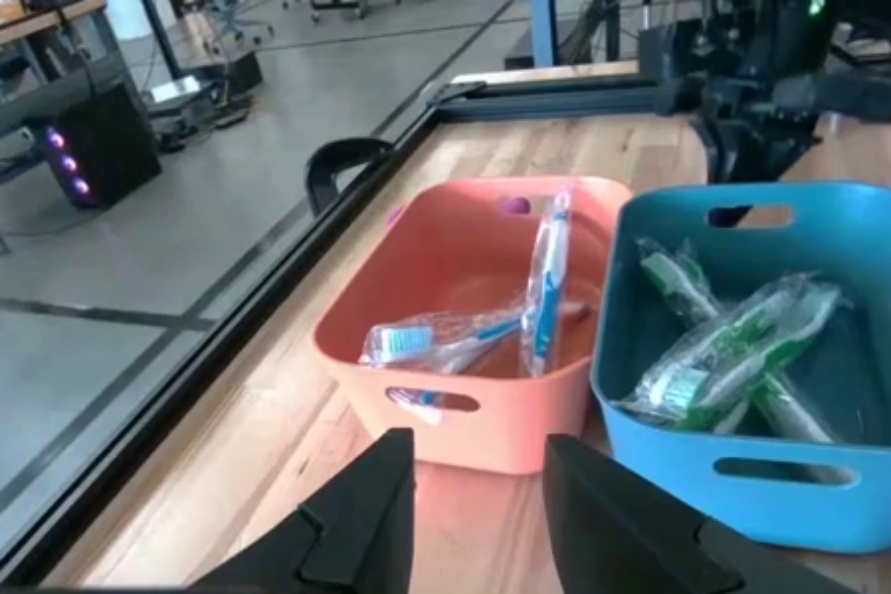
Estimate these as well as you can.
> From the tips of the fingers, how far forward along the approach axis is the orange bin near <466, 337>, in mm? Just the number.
237
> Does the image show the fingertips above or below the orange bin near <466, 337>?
Below.
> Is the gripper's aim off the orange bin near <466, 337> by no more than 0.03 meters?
No.
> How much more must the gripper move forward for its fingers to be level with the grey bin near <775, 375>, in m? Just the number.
0.204
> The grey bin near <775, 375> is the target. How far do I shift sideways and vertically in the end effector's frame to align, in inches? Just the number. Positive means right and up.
[6.6, -2.4]
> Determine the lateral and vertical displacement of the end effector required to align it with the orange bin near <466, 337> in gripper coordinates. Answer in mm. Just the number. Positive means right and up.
[13, -53]
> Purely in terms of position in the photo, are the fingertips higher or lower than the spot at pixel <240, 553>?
Higher.
